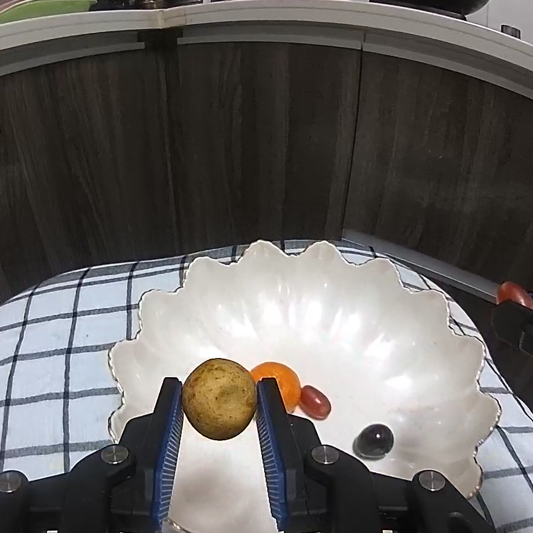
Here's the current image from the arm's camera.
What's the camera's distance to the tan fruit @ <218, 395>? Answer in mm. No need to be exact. 106
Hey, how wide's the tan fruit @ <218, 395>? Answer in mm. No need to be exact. 23
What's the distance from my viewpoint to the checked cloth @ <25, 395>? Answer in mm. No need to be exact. 286
